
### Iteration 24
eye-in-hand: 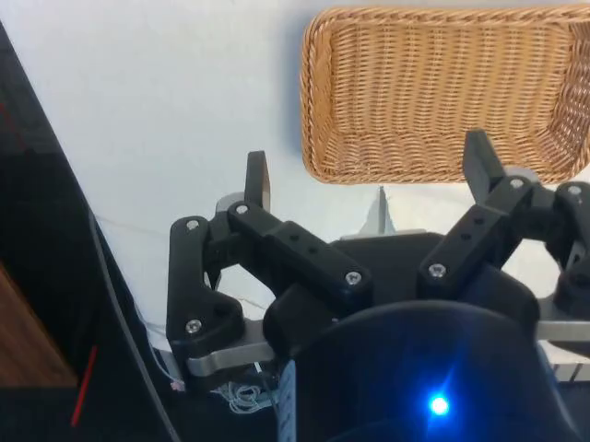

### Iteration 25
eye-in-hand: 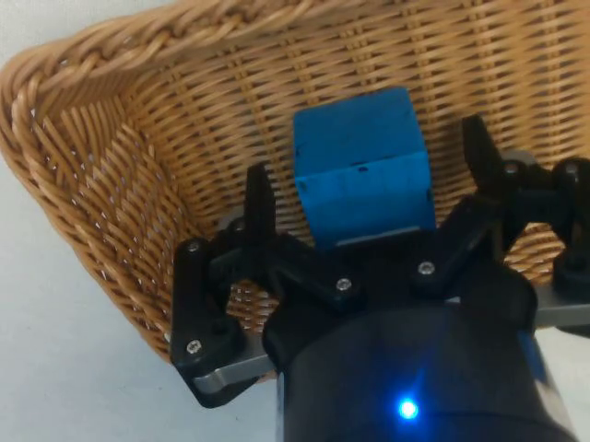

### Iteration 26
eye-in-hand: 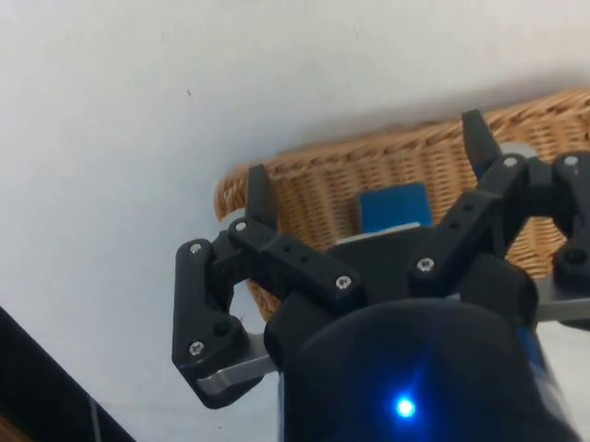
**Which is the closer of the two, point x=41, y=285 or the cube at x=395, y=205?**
cube at x=395, y=205

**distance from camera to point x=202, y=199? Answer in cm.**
47.1

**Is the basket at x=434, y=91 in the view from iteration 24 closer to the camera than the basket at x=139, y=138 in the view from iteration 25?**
No.

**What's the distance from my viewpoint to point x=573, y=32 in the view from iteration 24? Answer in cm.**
54.1

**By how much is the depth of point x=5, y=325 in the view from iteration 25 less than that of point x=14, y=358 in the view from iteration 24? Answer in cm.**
70.0

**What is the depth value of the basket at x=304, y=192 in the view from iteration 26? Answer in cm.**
44.4

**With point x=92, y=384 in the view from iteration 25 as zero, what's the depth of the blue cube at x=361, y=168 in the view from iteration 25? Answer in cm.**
-21.7

